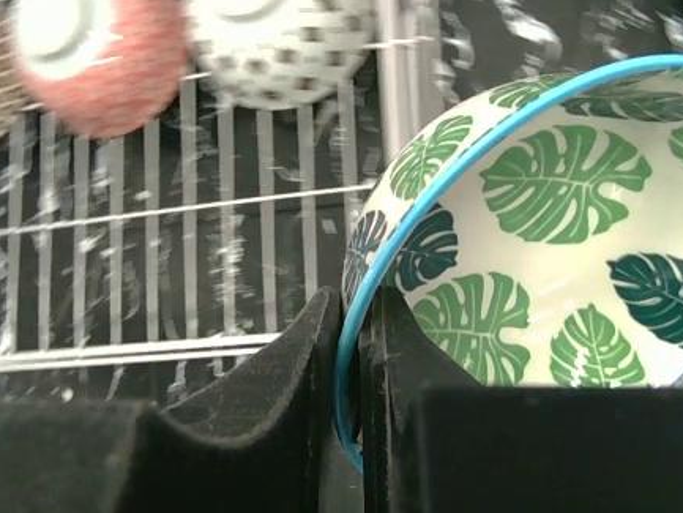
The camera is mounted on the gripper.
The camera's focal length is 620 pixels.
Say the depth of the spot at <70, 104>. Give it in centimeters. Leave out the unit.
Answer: 38.2
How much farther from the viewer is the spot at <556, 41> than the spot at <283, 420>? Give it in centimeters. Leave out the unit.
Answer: 30.4
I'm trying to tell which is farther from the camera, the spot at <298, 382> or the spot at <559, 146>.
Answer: spot at <559, 146>
